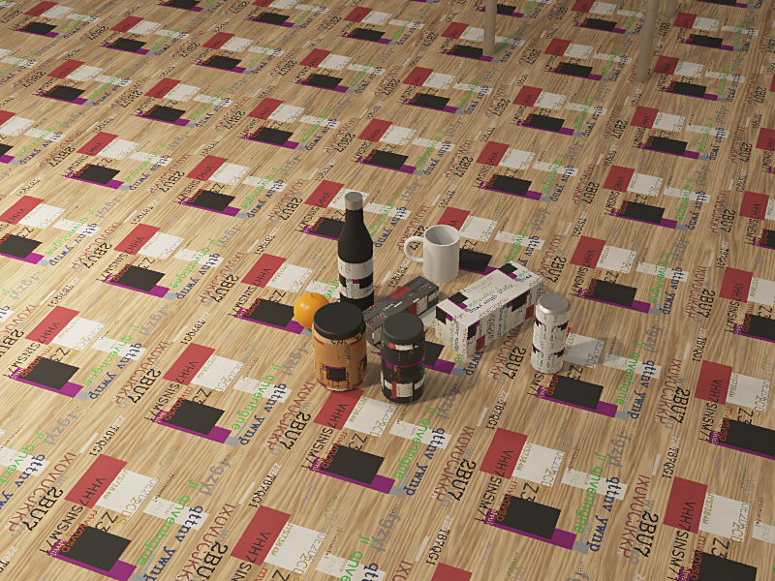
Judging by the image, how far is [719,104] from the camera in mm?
2433

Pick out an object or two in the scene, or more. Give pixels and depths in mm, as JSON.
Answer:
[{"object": "bottle", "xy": [356, 256], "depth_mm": 1772}, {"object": "box", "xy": [400, 300], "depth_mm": 1826}]

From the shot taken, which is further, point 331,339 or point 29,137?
point 29,137

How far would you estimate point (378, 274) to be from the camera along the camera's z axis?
194.7 cm

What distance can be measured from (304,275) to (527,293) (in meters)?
0.42

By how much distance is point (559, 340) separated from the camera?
5.545 ft

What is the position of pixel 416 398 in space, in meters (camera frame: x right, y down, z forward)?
(0.045, 0.171, 1.681)

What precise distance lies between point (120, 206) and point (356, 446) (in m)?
0.81

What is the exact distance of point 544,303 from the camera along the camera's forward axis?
1.67 metres

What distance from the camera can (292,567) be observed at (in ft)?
4.73

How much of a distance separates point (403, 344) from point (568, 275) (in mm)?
469

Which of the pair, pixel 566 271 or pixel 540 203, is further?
pixel 540 203

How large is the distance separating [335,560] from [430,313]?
544mm

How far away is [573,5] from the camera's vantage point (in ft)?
9.38

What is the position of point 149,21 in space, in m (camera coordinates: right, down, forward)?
(-0.627, -0.709, 2.797)

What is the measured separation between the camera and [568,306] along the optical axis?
166.4 cm

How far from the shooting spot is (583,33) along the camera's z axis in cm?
272.5
